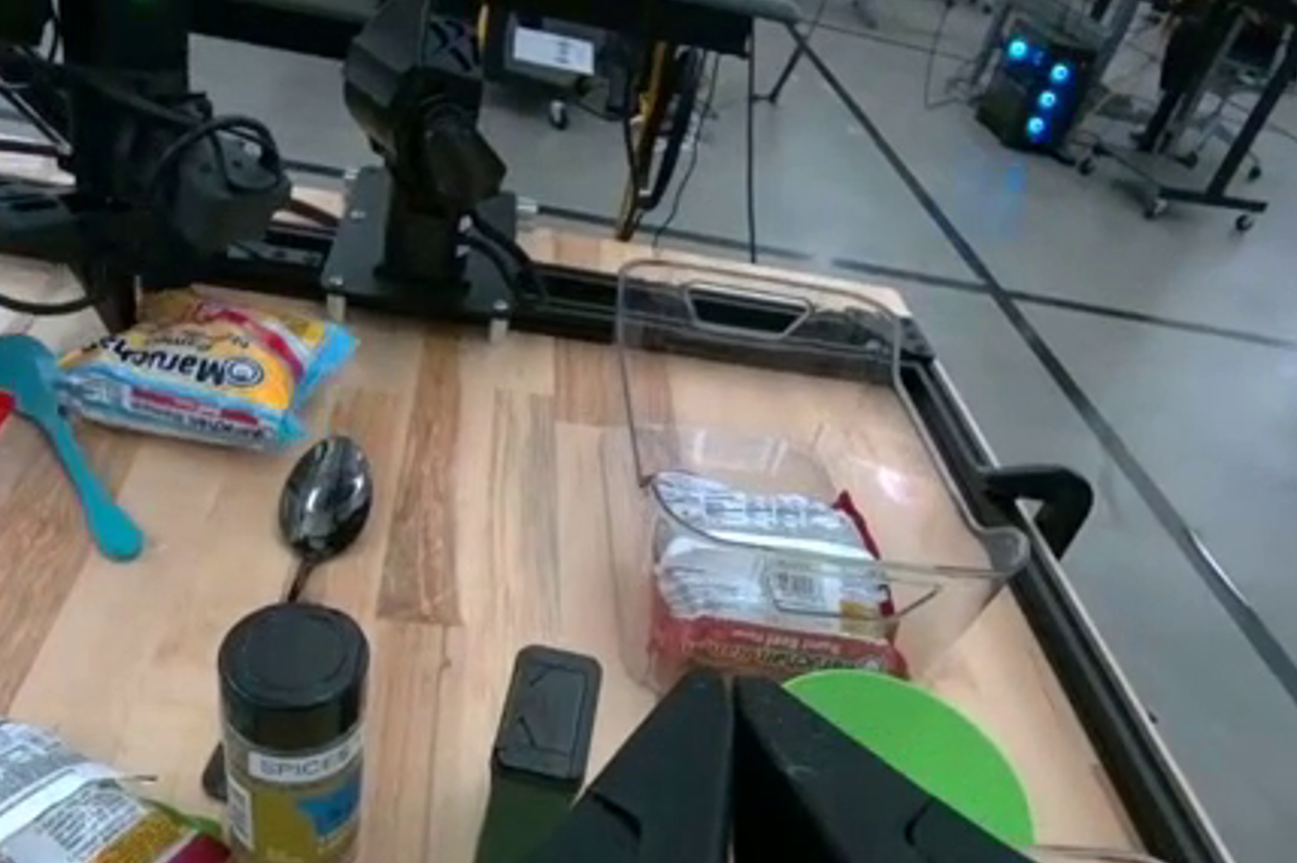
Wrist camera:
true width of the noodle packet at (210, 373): 116 millimeters
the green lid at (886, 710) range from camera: 438 millimeters
